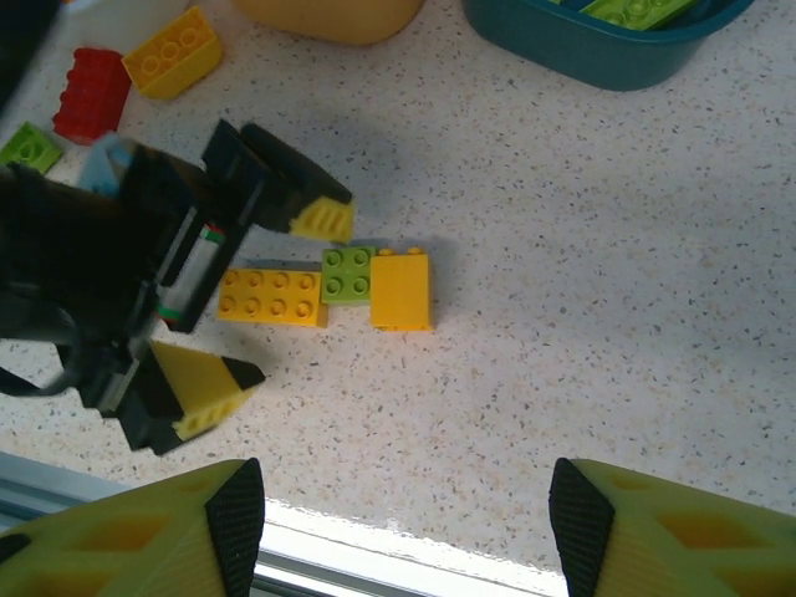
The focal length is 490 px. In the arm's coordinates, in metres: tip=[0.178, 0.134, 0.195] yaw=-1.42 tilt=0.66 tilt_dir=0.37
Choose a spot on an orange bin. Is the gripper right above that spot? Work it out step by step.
Orange bin: at (346, 21)
Where the gripper would land: (463, 422)
Offset right in the picture ≈ -0.058 m
Offset up in the picture ≈ 0.232 m
Picture right, in the arm's axes = (cos(yaw), sin(yaw)) = (cos(-1.42), sin(-1.42)) = (0.150, -0.989)
Picture up, in the arm's axes = (-sin(yaw), cos(yaw)) = (0.989, 0.150)
Move = offset right × picture right + offset up × picture up = -0.058 × (0.150, -0.989) + 0.232 × (0.989, 0.150) = (0.221, 0.092) m
New position = tip + move = (0.178, 0.134) + (0.221, 0.092) = (0.399, 0.226) m
Distance to move = √(0.221² + 0.092²) = 0.239 m
Lined up (within 0.02 m)? 0.239 ≥ 0.02, so no
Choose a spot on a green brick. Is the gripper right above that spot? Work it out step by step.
Green brick: at (346, 266)
Where the gripper would land: (463, 422)
Offset right in the picture ≈ -0.062 m
Offset up in the picture ≈ 0.088 m
Picture right, in the arm's axes = (cos(yaw), sin(yaw)) = (cos(-1.42), sin(-1.42)) = (0.150, -0.989)
Picture up, in the arm's axes = (-sin(yaw), cos(yaw)) = (0.989, 0.150)
Move = offset right × picture right + offset up × picture up = -0.062 × (0.150, -0.989) + 0.088 × (0.989, 0.150) = (0.078, 0.075) m
New position = tip + move = (0.178, 0.134) + (0.078, 0.075) = (0.256, 0.209) m
Distance to move = √(0.078² + 0.075²) = 0.108 m
Lined up (within 0.02 m)? 0.108 ≥ 0.02, so no
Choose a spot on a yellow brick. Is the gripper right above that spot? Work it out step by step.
Yellow brick: at (255, 295)
Where the gripper would land: (463, 422)
Offset right in the picture ≈ -0.118 m
Offset up in the picture ≈ 0.075 m
Picture right, in the arm's axes = (cos(yaw), sin(yaw)) = (cos(-1.42), sin(-1.42)) = (0.150, -0.989)
Picture up, in the arm's axes = (-sin(yaw), cos(yaw)) = (0.989, 0.150)
Move = offset right × picture right + offset up × picture up = -0.118 × (0.150, -0.989) + 0.075 × (0.989, 0.150) = (0.056, 0.128) m
New position = tip + move = (0.178, 0.134) + (0.056, 0.128) = (0.234, 0.262) m
Distance to move = √(0.056² + 0.128²) = 0.140 m
Lined up (within 0.02 m)? 0.140 ≥ 0.02, so no
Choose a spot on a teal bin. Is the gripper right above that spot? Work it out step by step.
Teal bin: at (603, 55)
Where the gripper would land: (463, 422)
Offset right in the picture ≈ 0.082 m
Offset up in the picture ≈ 0.190 m
Picture right, in the arm's axes = (cos(yaw), sin(yaw)) = (cos(-1.42), sin(-1.42)) = (0.150, -0.989)
Picture up, in the arm's axes = (-sin(yaw), cos(yaw)) = (0.989, 0.150)
Move = offset right × picture right + offset up × picture up = 0.082 × (0.150, -0.989) + 0.190 × (0.989, 0.150) = (0.200, -0.053) m
New position = tip + move = (0.178, 0.134) + (0.200, -0.053) = (0.378, 0.081) m
Distance to move = √(0.200² + (-0.053)²) = 0.207 m
Lined up (within 0.02 m)? 0.207 ≥ 0.02, so no
